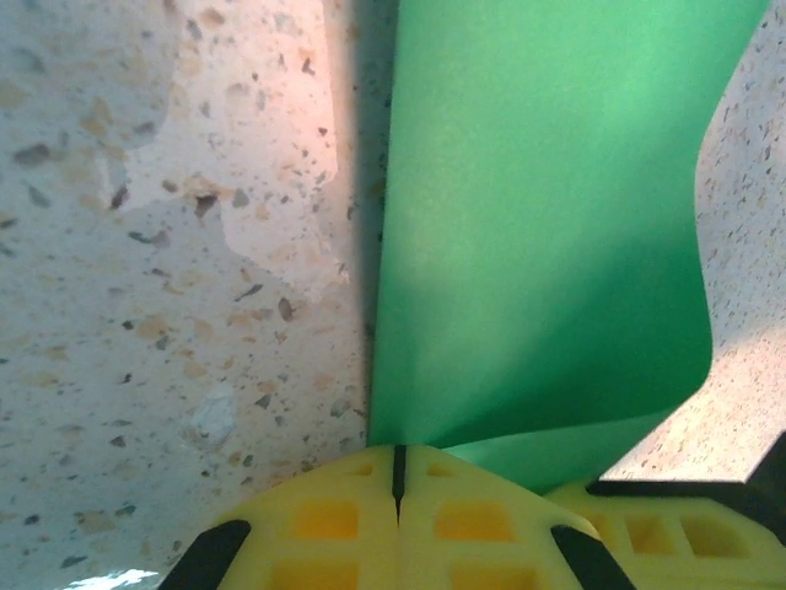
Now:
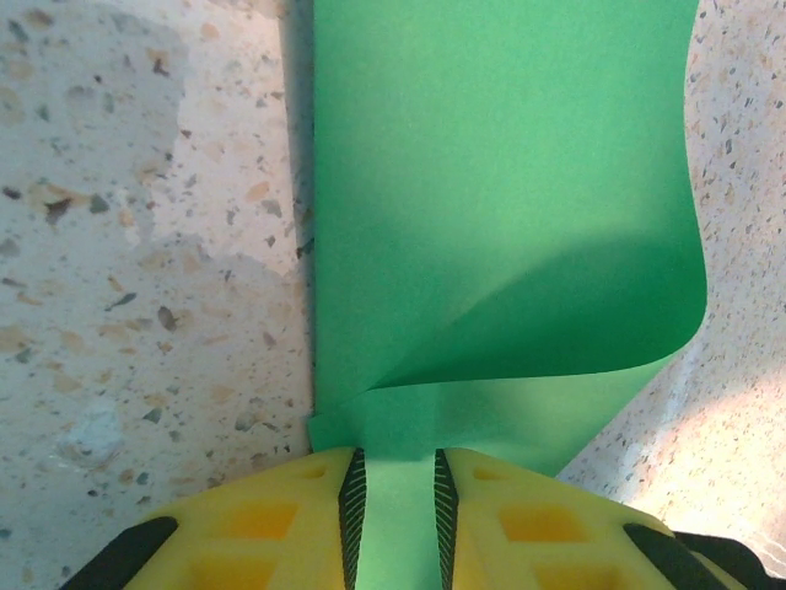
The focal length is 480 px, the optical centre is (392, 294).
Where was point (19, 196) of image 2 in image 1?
[175, 189]
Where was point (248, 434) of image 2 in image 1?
[340, 420]
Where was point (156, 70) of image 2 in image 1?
[305, 69]
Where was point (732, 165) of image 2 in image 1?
[767, 171]
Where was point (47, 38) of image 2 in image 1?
[217, 37]
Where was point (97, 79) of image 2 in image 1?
[254, 77]
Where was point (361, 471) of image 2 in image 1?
moved
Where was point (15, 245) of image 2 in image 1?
[167, 236]
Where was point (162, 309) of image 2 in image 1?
[283, 300]
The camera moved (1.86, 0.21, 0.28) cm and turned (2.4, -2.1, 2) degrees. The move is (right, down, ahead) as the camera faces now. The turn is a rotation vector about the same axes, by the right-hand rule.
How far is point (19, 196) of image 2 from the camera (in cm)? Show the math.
Match in image 1: (175, 189)
Lens distortion: small
Without the rotation = (175, 189) rotated by (-2.4, 2.1, -2) degrees = (194, 218)
Disparity in x = 194 - 19 = 175 px
Pixels from centre = 194 - 392 = -198 px
Depth = (focal length * move right - pixels from centre * move ahead) / disparity = (480 * 1.86 - (-198) * 0.28) / 175 = (892.8 - (-55.44)) / 175 = 948.24 / 175 = 5.4 cm
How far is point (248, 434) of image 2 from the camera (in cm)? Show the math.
Match in image 1: (340, 420)
Lens distortion: small
Without the rotation = (340, 420) rotated by (-2.4, 2.1, -2) degrees = (362, 443)
Disparity in x = 362 - 248 = 114 px
Pixels from centre = 362 - 392 = -30 px
Depth = (focal length * move right - pixels from centre * move ahead) / disparity = (480 * 1.86 - (-30) * 0.28) / 114 = (892.8 - (-8.4)) / 114 = 901.2 / 114 = 7.9 cm
